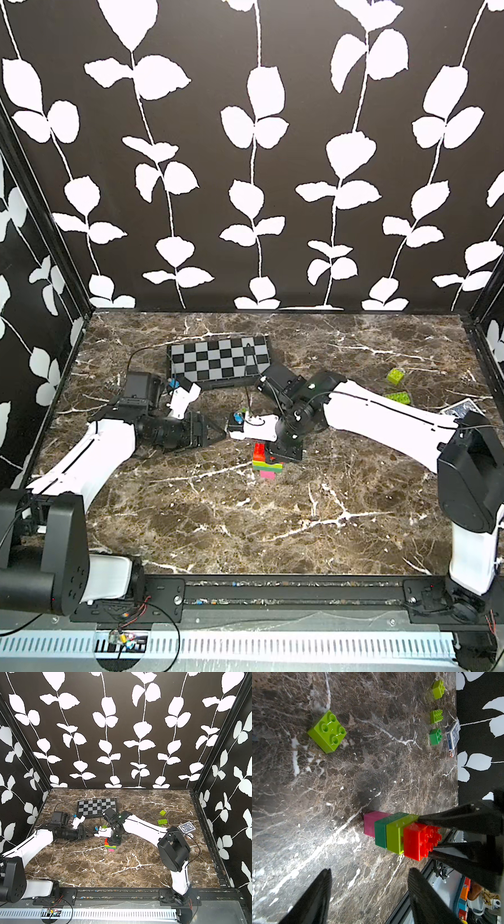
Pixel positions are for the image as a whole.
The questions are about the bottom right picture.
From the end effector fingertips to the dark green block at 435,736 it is 412 mm.
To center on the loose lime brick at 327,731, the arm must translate left.
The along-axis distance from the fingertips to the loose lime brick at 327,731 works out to 106 mm.
